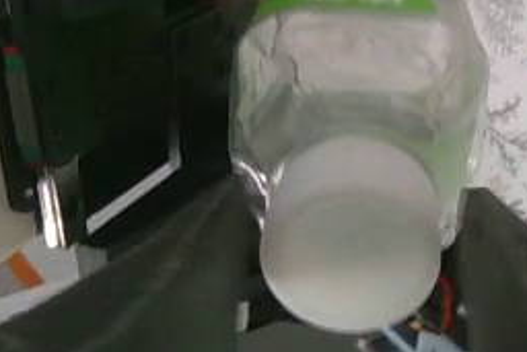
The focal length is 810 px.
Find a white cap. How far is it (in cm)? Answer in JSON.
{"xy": [350, 229], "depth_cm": 13.7}
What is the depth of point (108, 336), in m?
0.076
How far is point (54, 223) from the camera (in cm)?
20.0
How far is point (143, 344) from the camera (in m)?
0.079
